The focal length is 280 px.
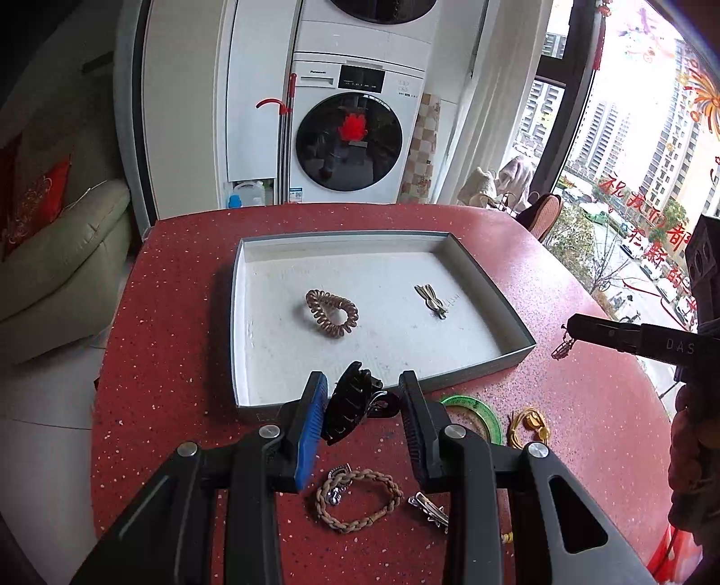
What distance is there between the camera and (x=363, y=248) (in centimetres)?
36.0

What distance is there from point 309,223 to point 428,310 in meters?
0.23

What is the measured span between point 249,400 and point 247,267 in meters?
0.17

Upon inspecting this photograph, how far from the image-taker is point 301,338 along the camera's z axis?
258 mm

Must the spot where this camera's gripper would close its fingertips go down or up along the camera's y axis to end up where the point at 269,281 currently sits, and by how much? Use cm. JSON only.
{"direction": "up", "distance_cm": 6.5}

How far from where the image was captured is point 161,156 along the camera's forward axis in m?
0.64

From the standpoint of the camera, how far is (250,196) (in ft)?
3.71

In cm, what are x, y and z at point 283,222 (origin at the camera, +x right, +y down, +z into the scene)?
(-12.3, -13.1, 40.5)

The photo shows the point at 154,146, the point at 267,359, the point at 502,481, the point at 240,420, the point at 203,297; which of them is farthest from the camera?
the point at 154,146

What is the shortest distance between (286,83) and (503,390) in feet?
3.63

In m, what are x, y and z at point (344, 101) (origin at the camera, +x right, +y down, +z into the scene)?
(-0.079, -0.873, 0.939)

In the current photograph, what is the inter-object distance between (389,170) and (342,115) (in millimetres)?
382

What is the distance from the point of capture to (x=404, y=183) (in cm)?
140.4

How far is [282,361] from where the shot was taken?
0.24m

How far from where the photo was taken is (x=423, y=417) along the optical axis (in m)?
0.09

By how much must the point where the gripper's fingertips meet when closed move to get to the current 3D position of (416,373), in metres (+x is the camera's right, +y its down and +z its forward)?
(0.050, 0.027, 0.120)

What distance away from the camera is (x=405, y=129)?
3.650 feet

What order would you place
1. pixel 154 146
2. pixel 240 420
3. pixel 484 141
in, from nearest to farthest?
pixel 240 420, pixel 154 146, pixel 484 141

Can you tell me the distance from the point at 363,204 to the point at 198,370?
0.39m

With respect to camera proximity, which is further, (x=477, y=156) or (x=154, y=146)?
(x=477, y=156)

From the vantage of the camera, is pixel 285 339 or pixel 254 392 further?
pixel 285 339

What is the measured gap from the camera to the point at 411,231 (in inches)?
14.48

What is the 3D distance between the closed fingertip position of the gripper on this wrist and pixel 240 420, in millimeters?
131

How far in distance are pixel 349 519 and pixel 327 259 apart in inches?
11.26

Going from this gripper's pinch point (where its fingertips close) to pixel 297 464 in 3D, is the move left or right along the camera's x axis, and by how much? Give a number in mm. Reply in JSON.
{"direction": "left", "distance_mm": 18}

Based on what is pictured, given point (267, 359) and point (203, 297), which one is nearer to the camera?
point (267, 359)

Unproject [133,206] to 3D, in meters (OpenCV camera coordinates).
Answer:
(-0.861, -0.381, 0.724)
